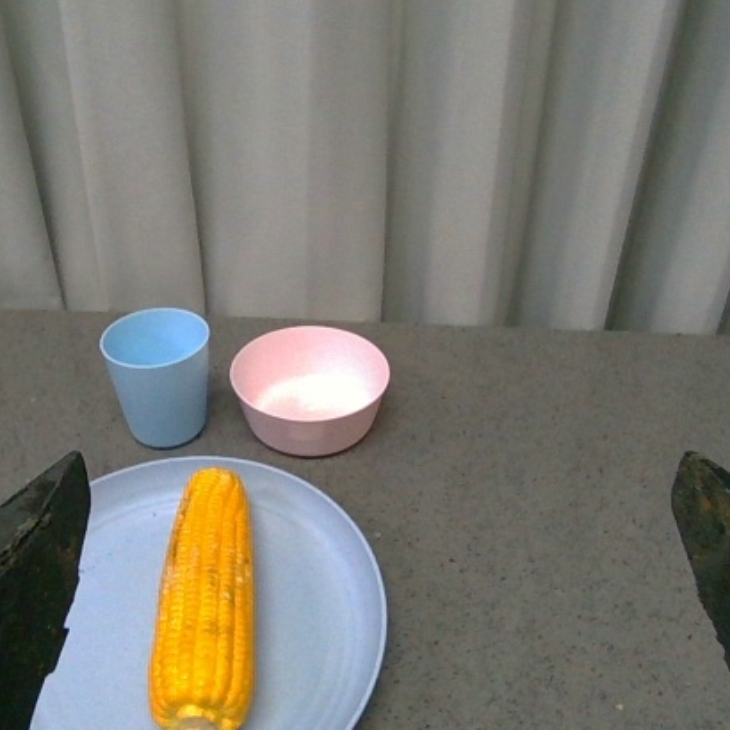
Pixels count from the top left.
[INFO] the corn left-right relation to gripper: left
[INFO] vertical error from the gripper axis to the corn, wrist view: down by 23 cm
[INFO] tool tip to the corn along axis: 14 cm
